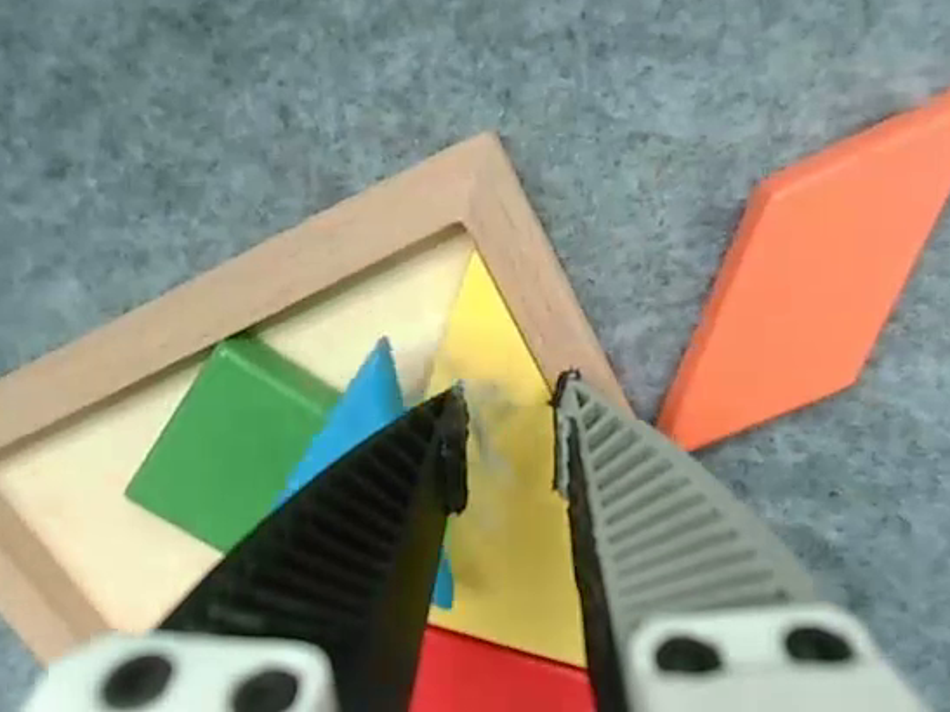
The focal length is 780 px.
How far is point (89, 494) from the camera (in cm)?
14.4
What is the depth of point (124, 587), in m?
0.150
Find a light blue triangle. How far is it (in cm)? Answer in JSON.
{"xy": [363, 415], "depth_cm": 12.5}
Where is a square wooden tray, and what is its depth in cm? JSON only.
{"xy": [299, 250], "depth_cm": 12.1}
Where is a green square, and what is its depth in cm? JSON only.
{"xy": [228, 438], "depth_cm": 13.1}
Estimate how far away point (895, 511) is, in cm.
14.4
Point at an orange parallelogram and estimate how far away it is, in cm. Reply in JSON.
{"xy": [829, 259], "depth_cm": 12.0}
